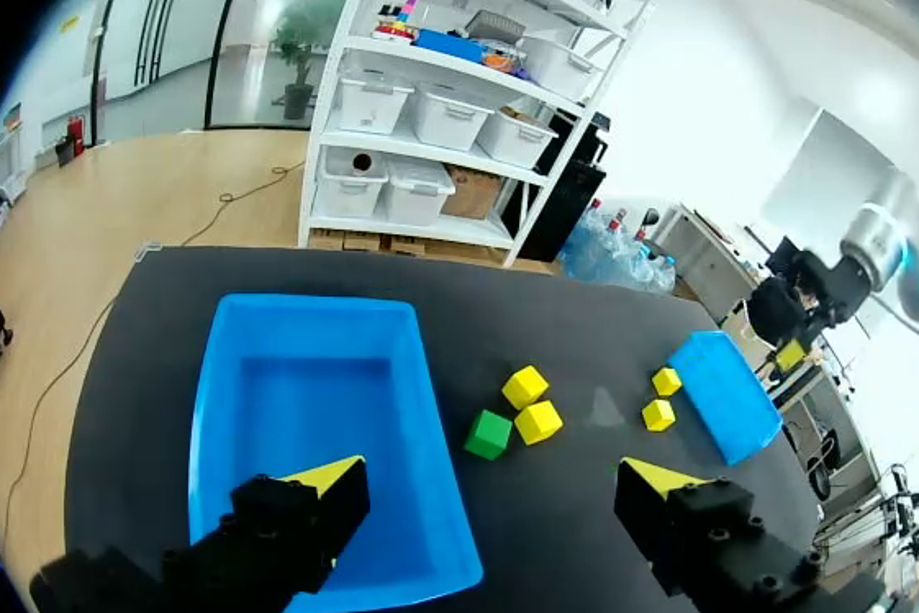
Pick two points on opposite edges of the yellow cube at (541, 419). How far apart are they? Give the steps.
True size ≈ 3.8 cm
Opposite edges: (520, 430), (555, 413)
Size in pixels = √((555 − 520)² + (430 − 413)²) = 39 px
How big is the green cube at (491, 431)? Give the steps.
True size ≈ 3.8 cm
Opposite edges: (480, 455), (499, 417)
Size in pixels = √((499 − 480)² + (455 − 417)²) = 42 px
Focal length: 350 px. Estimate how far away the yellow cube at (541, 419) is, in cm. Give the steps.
Distance = focal length × true size / size in pixels = 350 × 3.8 / 39 = 34.1 cm
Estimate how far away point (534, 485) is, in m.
0.300
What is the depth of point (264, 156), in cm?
172.3
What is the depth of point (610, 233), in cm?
183.1
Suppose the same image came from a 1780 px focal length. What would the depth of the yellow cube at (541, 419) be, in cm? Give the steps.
Distance = focal length × true size / size in pixels = 1780 × 3.8 / 39 = 173.4 cm
